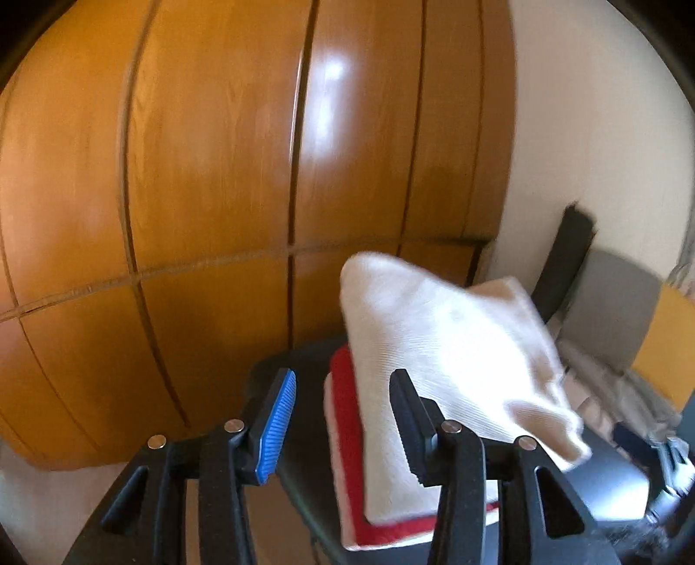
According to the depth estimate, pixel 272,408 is 3.4 in from the camera.
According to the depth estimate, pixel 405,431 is 3.3 in from the camera.
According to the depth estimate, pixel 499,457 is 2.4 in from the camera.
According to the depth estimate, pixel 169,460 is 2.2 in from the camera.
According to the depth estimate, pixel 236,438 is 2.7 in from the camera.
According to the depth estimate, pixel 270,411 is 3.3 in from the camera.
